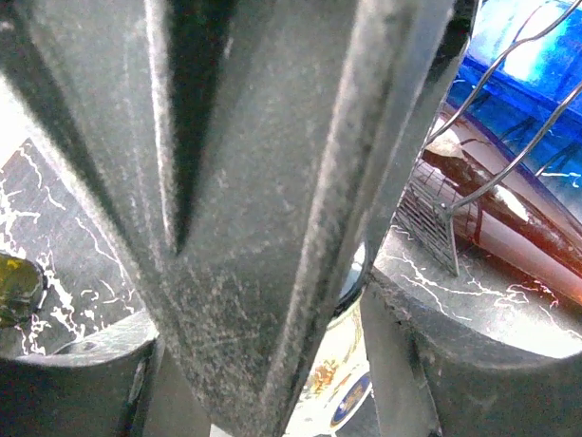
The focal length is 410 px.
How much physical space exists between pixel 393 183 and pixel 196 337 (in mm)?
73

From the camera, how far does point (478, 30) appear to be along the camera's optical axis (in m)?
0.281

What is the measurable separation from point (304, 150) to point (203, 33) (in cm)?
1.6

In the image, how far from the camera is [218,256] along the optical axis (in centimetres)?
5.8

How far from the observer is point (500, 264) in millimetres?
287

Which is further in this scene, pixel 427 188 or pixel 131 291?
pixel 131 291

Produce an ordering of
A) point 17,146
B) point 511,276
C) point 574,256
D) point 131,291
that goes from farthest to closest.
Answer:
point 17,146 > point 131,291 > point 511,276 > point 574,256

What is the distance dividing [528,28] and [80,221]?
0.448 m

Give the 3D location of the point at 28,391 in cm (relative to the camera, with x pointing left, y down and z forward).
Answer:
(2.0, 1.3, 3.2)

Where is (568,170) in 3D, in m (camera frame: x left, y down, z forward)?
(-0.201, -0.035, 0.290)

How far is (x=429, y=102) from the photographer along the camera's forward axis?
0.363ft

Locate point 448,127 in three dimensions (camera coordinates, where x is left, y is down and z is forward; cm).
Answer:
(-9.8, -5.6, 25.3)

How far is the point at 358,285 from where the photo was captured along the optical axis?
0.376 feet

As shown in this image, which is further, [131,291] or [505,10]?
[131,291]

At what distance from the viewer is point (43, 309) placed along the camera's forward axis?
0.429 m

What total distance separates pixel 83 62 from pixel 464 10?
3.24 inches

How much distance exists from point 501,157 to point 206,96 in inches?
9.90

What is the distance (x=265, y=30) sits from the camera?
0.138ft

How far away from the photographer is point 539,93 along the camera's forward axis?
264 millimetres

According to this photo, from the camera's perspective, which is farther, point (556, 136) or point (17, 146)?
point (17, 146)

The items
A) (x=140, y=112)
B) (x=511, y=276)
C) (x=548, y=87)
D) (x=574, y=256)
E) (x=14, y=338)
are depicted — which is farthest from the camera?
(x=14, y=338)

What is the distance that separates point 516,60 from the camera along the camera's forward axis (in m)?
0.266

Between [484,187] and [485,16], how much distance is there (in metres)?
0.137
